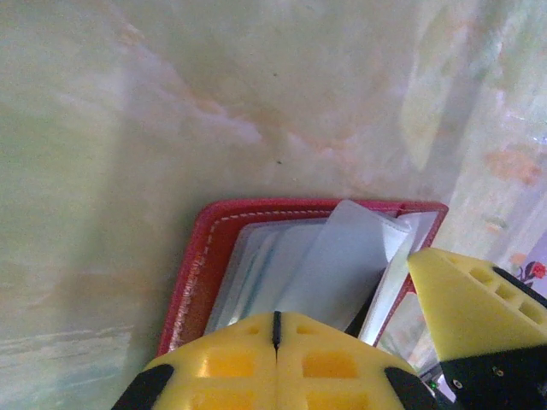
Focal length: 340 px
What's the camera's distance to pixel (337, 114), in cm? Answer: I'd estimate 9.3 cm.
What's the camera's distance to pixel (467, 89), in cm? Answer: That's 13.5 cm.
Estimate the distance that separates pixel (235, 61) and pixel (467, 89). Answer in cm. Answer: I'd say 11.1 cm.
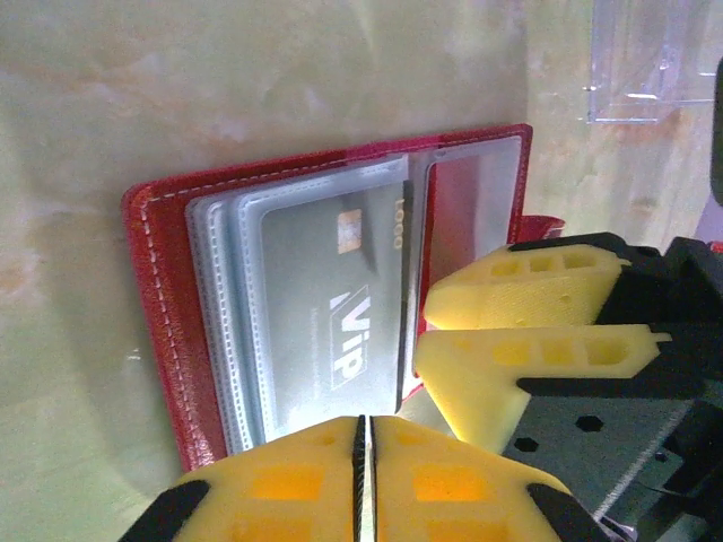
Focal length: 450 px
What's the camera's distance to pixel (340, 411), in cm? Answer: I'd estimate 14.1 cm.
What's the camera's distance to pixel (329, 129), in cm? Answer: That's 11.8 cm.
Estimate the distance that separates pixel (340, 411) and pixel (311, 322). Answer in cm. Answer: I'd say 3.8 cm.
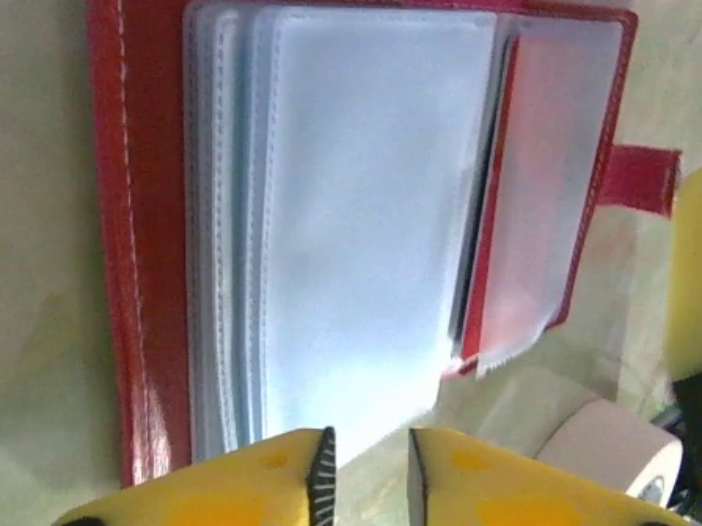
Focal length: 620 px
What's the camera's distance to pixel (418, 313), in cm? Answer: I'd estimate 14.0 cm.
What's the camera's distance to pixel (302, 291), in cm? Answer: That's 11.0 cm.
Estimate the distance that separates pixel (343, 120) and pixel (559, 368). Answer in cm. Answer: I'd say 18.1 cm.
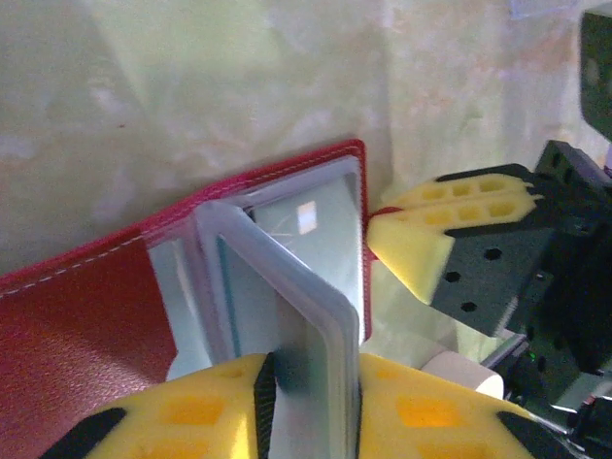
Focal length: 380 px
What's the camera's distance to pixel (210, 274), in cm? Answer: I'd estimate 11.5 cm.
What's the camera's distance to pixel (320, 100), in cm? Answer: That's 14.2 cm.
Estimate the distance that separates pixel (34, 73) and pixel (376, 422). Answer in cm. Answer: I'd say 10.0 cm.
